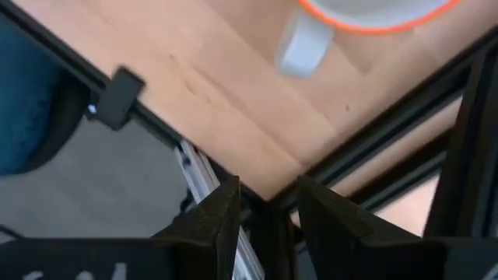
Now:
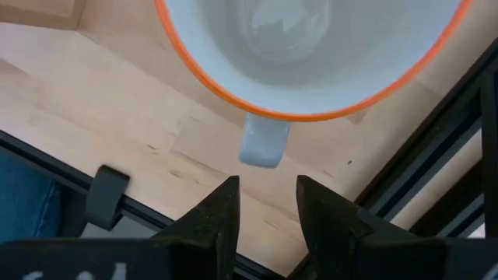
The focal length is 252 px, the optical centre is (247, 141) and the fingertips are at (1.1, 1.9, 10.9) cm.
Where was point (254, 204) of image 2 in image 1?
[250, 126]
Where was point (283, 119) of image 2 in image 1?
[331, 27]
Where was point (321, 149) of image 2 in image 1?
[326, 91]
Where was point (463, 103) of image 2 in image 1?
[452, 75]
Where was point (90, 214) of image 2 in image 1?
[100, 112]
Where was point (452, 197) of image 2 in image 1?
[418, 154]
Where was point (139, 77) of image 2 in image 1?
out of view
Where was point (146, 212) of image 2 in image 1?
[155, 121]
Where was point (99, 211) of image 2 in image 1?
[109, 111]
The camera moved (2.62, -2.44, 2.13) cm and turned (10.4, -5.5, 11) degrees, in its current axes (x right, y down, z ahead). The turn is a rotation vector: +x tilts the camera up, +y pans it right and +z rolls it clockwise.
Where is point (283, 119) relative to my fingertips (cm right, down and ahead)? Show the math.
Same point in image 1: (331, 27)
Lens distortion: small
Without the rotation = (331, 27) rotated by (-10.4, 5.5, -11) degrees = (333, 60)
Shift in y = 60 - 119 = -59 px
Pixels from centre = 60 - 141 = -81 px
Depth = (focal length * move down - pixels from centre * move ahead) / shift = (252 * (-2.44) - (-81) * 2.13) / (-59) = (-614.88 - (-172.53)) / (-59) = -442.35 / (-59) = 7.5 cm
Right of the camera = (x - centre x) * depth / focal length = (283 - 247) * 7.5 / 252 = 1.1 cm
Down from the camera = (y - centre y) * depth / focal length = (119 - 141) * 7.5 / 252 = -0.7 cm
From the fingertips = (right, down, depth) - fingertips = (1.1, -0.7, 7.5) - (1.1, 1.9, 10.9) = (0.0, -2.6, -3.4) cm
Between the fingers? no
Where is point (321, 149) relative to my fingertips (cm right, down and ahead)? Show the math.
Same point in image 1: (326, 91)
Lens distortion: small
Without the rotation = (326, 91) rotated by (-10.4, 5.5, -11) degrees = (344, 120)
Shift in y = 120 - 149 = -29 px
Pixels from centre = 120 - 141 = -21 px
Depth = (focal length * move down - pixels from centre * move ahead) / shift = (252 * (-2.44) - (-21) * 2.13) / (-29) = (-614.88 - (-44.73)) / (-29) = -570.15 / (-29) = 19.7 cm
Right of the camera = (x - centre x) * depth / focal length = (321 - 247) * 19.7 / 252 = 5.8 cm
Down from the camera = (y - centre y) * depth / focal length = (149 - 141) * 19.7 / 252 = 0.6 cm
From the fingertips = (right, down, depth) - fingertips = (5.8, 0.6, 19.7) - (1.1, 1.9, 10.9) = (4.7, -1.3, 8.8) cm
Between the fingers? no
